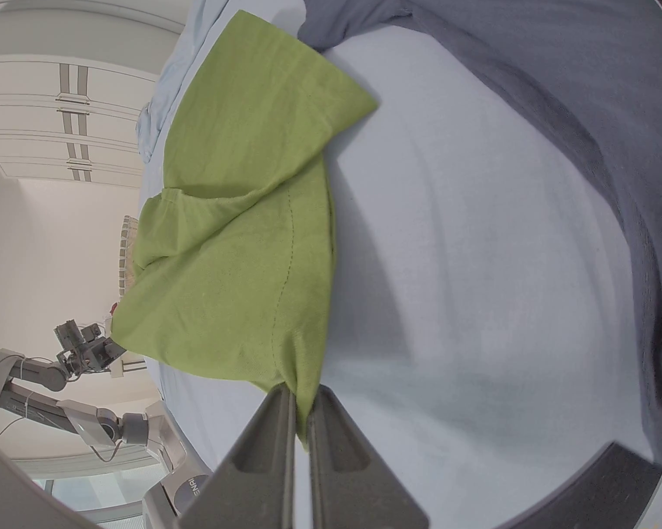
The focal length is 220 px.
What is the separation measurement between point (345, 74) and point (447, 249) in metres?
0.095

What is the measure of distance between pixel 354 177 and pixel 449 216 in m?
0.043

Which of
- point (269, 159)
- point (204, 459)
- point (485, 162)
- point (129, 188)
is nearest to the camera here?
point (485, 162)

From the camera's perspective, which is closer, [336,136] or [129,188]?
[336,136]

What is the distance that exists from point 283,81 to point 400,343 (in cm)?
15.5

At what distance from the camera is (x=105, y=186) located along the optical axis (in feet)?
5.164

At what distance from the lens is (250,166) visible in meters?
0.132

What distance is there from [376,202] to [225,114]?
0.525 ft

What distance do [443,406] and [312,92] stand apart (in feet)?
0.493

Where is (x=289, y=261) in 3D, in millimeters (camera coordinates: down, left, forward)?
(-1, 20, 105)

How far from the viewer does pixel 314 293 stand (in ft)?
0.311

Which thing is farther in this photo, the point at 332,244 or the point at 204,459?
the point at 204,459

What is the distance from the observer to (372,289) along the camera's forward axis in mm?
88

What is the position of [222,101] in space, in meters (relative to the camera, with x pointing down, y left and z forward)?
(-0.143, 0.089, 0.156)

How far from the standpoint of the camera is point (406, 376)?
76 mm

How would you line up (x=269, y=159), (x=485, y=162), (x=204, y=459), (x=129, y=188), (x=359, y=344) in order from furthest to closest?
1. (x=129, y=188)
2. (x=204, y=459)
3. (x=269, y=159)
4. (x=359, y=344)
5. (x=485, y=162)

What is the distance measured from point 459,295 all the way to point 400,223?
32 mm

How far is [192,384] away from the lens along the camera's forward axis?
0.229 meters

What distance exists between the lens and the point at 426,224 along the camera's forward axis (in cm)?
7.5

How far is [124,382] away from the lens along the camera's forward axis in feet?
7.046

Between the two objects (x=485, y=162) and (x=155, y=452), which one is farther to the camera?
(x=155, y=452)

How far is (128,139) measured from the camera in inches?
44.82

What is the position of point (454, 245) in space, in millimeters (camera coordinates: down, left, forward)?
(-6, -40, 69)
